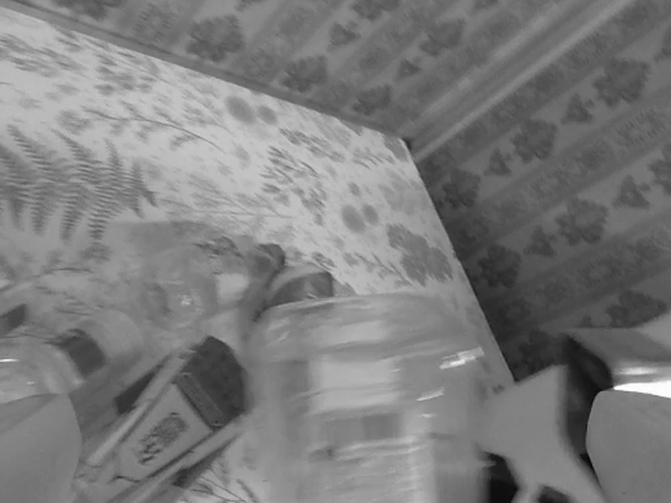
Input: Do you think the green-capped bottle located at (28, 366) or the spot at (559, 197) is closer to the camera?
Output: Looks like the green-capped bottle located at (28, 366).
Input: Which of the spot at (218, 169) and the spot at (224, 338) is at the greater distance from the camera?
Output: Probably the spot at (218, 169).
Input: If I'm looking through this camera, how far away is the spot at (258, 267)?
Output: Its depth is about 41.1 cm.
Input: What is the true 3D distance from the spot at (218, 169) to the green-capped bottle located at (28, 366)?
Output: roughly 28.2 cm
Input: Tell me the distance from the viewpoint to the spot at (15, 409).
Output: The camera is 8.4 cm from the spot at (15, 409).
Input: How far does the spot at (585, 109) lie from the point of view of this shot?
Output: I'd estimate 72.3 cm.
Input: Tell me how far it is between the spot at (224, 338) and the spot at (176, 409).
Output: roughly 12.7 cm
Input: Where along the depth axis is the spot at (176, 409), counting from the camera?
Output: Maybe 28.7 cm.
